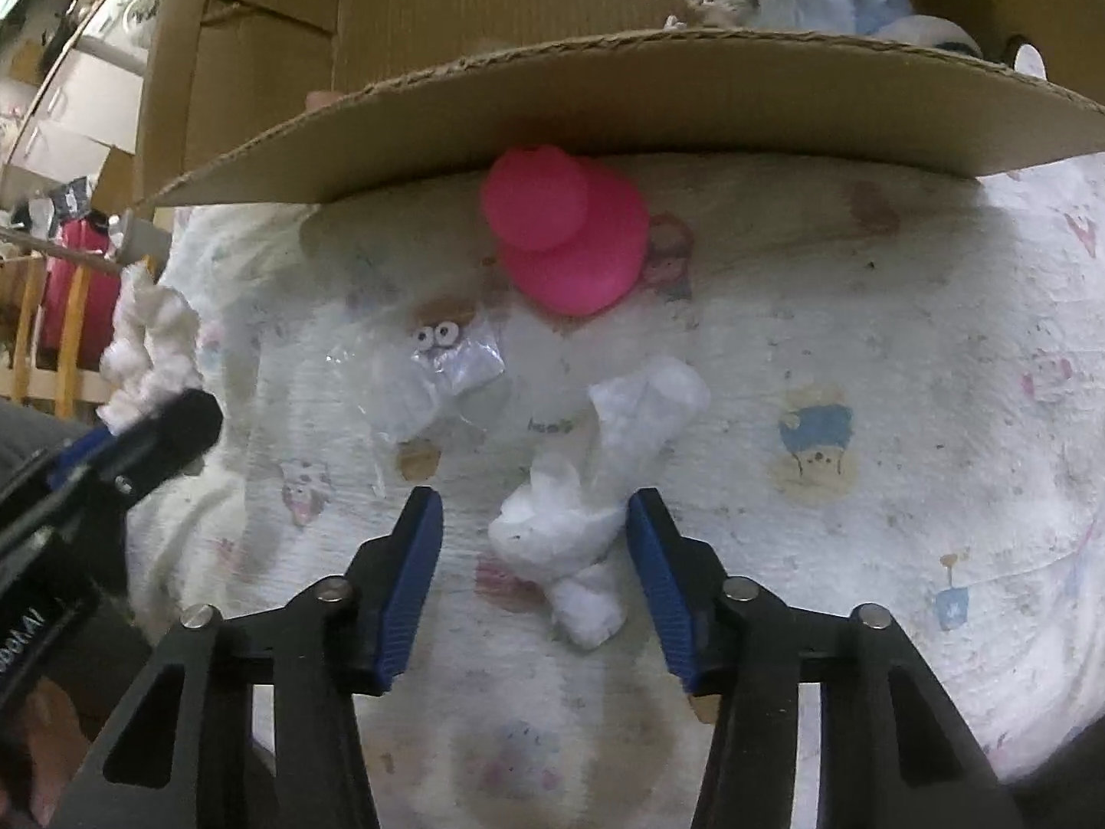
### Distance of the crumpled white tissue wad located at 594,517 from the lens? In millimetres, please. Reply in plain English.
In this image, the depth of the crumpled white tissue wad located at 594,517 is roughly 111 millimetres.

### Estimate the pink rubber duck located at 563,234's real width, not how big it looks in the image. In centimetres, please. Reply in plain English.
For the pink rubber duck located at 563,234, the width is 4.7 centimetres.

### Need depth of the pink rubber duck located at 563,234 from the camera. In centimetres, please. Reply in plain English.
Relative to the camera, the pink rubber duck located at 563,234 sits at a depth of 11.2 centimetres.

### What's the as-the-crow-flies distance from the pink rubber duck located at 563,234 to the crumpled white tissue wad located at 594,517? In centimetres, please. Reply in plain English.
The Euclidean distance from the pink rubber duck located at 563,234 to the crumpled white tissue wad located at 594,517 measures 7.0 centimetres.

